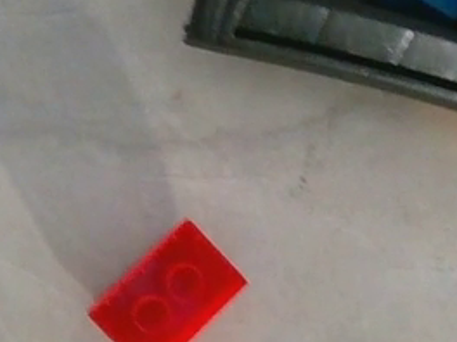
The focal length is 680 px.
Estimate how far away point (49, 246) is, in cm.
25.0
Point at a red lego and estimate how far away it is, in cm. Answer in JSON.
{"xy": [167, 297], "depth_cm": 23.4}
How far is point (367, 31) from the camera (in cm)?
23.4
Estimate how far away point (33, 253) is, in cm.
24.9
